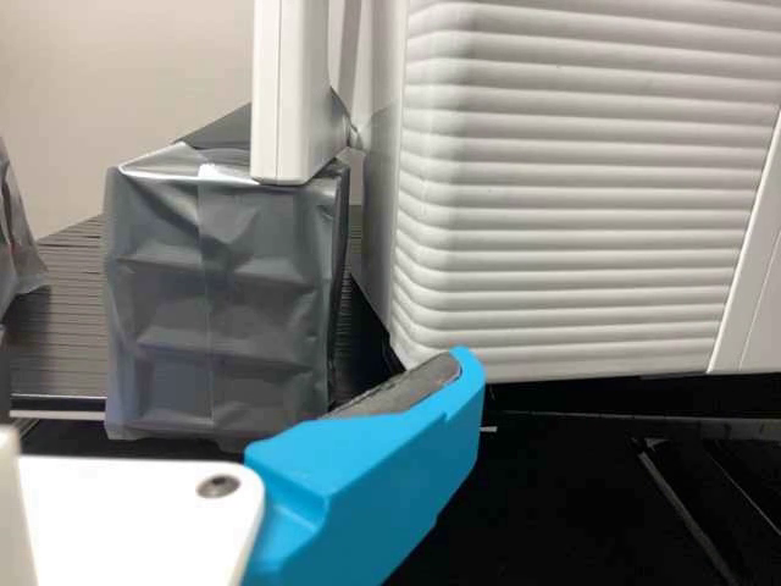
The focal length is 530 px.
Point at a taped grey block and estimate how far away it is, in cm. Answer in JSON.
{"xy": [221, 307], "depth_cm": 21.4}
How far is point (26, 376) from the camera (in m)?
0.282
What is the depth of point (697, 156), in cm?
19.2
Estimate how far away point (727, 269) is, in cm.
21.1
